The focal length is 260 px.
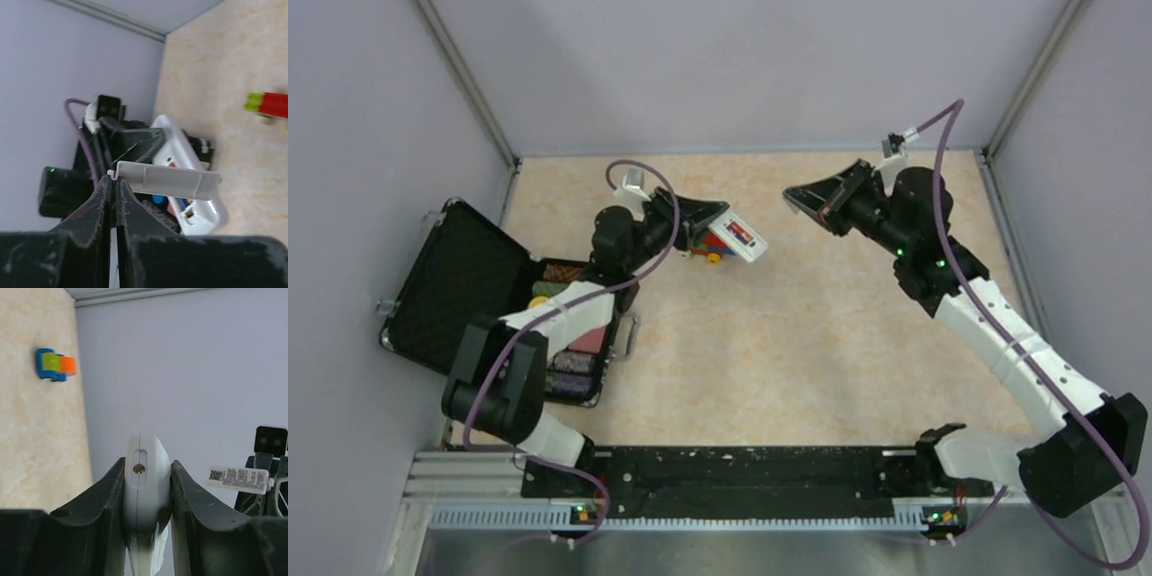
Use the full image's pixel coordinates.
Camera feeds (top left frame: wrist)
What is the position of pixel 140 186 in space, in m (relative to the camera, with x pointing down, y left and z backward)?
(0.025, 0.002, -0.152)

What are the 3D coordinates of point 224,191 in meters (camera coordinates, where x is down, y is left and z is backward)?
(0.094, -0.160, -0.531)

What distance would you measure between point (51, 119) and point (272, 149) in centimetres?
57.8

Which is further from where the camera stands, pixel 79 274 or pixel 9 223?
pixel 9 223

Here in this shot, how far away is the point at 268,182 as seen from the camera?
1.483 ft

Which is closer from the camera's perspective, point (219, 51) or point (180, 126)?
point (219, 51)

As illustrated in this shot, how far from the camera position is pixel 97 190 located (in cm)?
11.6

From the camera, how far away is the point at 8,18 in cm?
68.6

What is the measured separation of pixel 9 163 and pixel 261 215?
24.88 inches

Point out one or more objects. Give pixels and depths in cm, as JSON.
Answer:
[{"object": "white back cover", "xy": [167, 180], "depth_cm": 15.2}]

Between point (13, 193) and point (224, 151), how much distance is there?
1.884ft

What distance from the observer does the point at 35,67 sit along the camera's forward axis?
0.724 metres

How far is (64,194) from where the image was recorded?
1.135 ft

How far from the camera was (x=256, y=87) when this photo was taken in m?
0.508

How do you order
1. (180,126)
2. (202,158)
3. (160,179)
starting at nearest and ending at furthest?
(160,179) < (202,158) < (180,126)

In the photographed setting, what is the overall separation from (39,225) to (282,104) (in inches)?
27.11

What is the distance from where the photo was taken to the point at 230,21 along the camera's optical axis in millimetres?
606

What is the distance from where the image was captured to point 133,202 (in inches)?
4.03
